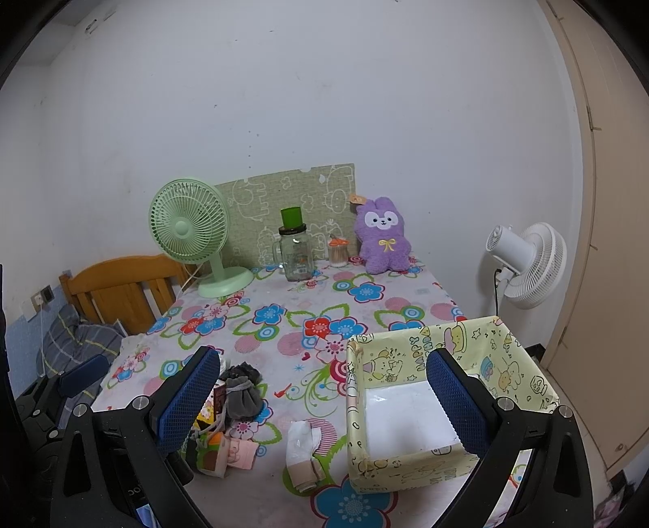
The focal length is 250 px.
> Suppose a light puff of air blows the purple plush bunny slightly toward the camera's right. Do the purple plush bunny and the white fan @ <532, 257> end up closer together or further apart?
Closer together
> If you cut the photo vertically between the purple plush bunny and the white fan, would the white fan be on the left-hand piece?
No
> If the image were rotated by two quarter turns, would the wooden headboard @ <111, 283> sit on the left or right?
Right
